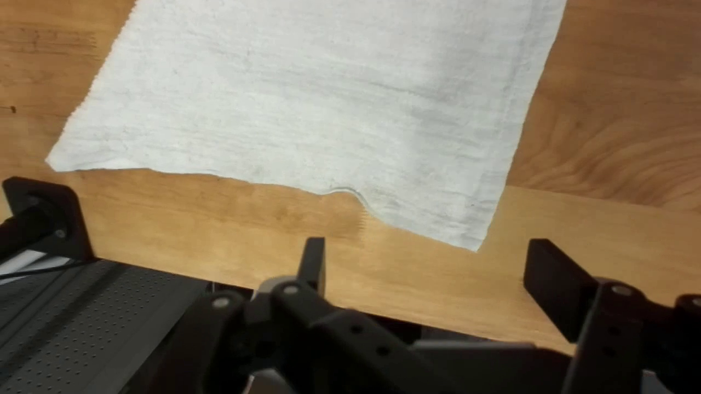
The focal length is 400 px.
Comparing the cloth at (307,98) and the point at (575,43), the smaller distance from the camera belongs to the point at (575,43).
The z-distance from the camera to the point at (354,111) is 29 cm.
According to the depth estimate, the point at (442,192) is 30 cm from the camera.
